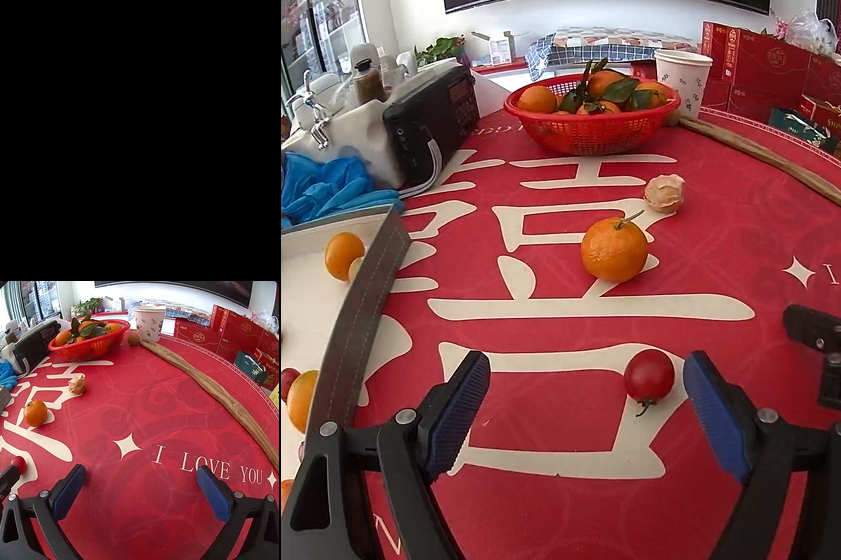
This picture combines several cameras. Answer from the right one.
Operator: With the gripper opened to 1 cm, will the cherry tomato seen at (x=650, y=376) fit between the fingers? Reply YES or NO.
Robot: NO.
